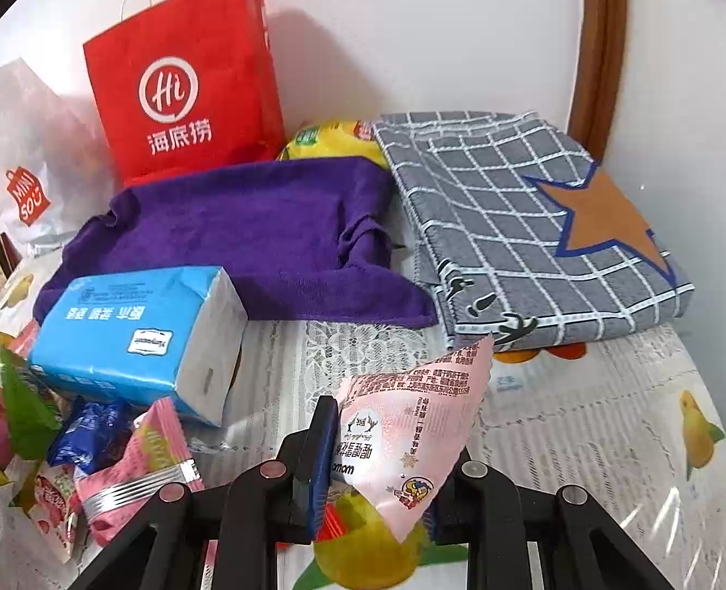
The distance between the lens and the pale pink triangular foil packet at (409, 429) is 0.08 m.
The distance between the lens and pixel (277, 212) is 0.33 m.
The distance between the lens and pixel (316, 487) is 0.07 m.
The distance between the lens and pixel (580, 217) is 0.27 m.
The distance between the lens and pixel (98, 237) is 0.30 m.
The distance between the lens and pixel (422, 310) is 0.22 m.
